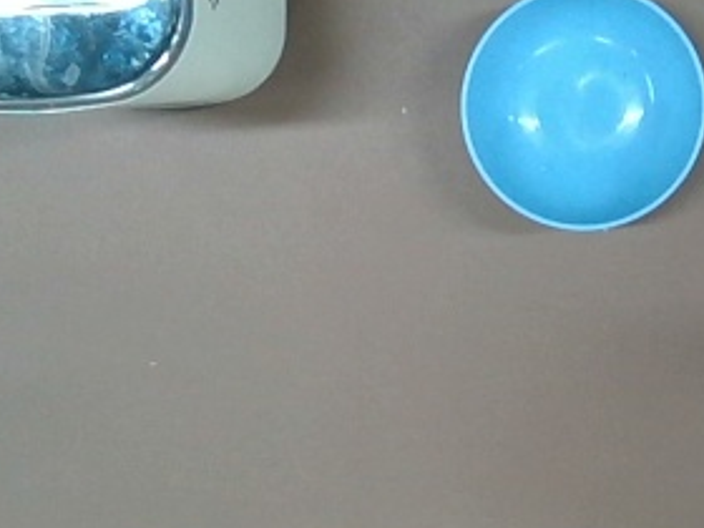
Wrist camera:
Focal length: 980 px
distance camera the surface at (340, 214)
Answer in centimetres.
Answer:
60.4cm
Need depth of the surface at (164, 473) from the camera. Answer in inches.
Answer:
25.7in
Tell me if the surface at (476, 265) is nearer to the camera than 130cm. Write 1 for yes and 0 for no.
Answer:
1
